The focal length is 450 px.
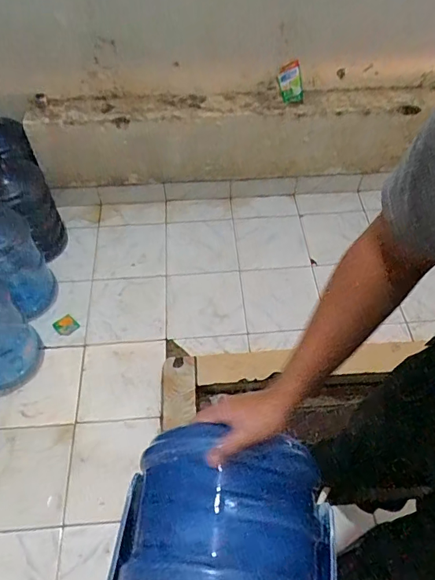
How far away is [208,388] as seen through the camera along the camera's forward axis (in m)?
1.393

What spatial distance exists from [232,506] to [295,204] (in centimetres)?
152.8

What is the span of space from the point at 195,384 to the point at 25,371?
55.6cm

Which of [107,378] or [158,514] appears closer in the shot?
[158,514]

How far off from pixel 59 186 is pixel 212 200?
0.604m

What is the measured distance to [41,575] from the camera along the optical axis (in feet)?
3.873

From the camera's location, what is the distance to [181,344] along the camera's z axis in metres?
1.558

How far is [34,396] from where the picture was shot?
4.766 feet

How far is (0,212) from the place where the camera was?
58.05 inches

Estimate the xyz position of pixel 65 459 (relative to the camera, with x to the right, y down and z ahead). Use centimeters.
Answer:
(-45.2, 50.5, 134.6)

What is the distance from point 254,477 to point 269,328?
100.0 cm

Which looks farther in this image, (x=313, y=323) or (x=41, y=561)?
(x=41, y=561)

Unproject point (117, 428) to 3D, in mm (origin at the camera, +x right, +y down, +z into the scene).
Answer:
(-306, 424, 1385)

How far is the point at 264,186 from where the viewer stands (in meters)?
1.859

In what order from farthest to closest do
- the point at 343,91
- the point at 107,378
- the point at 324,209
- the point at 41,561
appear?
the point at 324,209 → the point at 343,91 → the point at 107,378 → the point at 41,561

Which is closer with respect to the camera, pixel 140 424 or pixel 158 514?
pixel 158 514

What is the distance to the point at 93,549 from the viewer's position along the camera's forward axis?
3.944ft

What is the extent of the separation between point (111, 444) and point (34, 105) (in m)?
1.166

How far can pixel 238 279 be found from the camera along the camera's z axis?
1.702 metres

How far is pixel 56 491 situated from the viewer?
1.294 m

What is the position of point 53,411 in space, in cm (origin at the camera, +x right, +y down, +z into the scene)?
(-51.6, 38.3, 142.3)

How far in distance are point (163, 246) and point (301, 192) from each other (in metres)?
0.614

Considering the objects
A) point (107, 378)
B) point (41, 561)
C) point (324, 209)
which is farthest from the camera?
point (324, 209)
